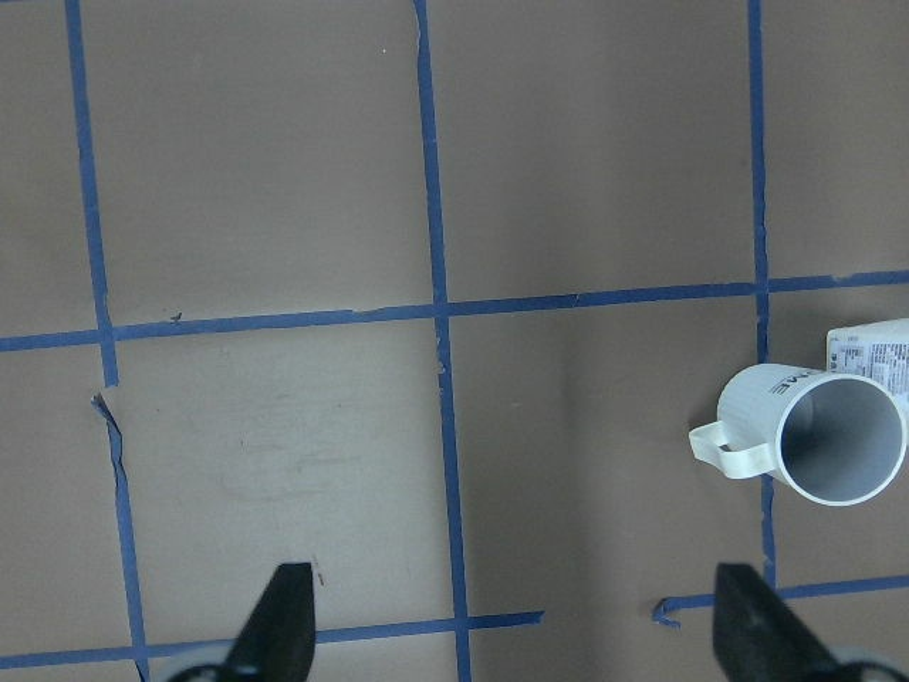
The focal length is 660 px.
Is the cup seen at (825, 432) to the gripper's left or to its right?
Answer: Right
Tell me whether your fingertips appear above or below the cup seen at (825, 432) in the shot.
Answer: Below
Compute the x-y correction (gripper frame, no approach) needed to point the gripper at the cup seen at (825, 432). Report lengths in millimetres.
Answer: 246 mm to the right, 40 mm down
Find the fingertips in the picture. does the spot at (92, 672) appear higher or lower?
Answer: Lower
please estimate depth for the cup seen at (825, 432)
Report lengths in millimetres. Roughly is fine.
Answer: 468 mm
